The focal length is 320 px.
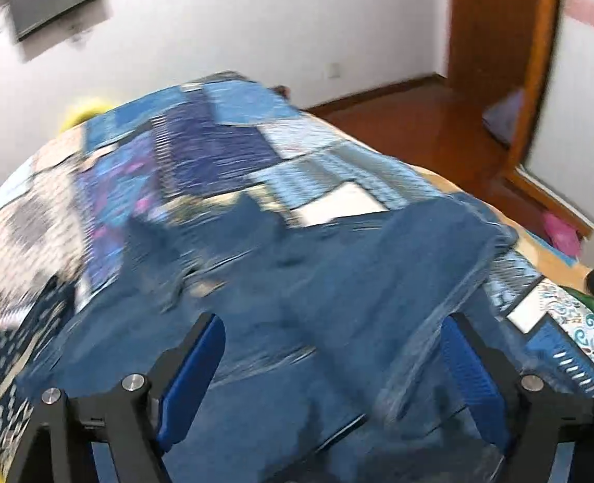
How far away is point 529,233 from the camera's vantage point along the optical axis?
1.081 feet

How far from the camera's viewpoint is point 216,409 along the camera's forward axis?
0.224m

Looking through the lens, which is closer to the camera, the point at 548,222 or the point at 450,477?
the point at 450,477

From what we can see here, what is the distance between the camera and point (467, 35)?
1.454 meters

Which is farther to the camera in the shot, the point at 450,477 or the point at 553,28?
the point at 553,28

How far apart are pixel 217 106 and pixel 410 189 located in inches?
17.13

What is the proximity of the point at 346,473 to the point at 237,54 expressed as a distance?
1529mm

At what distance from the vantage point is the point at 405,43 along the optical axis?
164.6cm

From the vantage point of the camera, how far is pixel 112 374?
0.253 m

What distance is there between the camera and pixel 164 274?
29.8 cm

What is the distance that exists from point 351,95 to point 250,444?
187.3 centimetres

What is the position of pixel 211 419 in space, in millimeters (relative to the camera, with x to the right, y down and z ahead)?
(-71, 140, 219)

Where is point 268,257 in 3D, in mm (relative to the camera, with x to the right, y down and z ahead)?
(-30, 17, 332)

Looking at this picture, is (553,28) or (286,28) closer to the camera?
(553,28)

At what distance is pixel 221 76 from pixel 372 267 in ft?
2.257

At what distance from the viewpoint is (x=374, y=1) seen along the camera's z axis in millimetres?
1361

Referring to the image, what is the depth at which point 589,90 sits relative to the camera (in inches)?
24.30
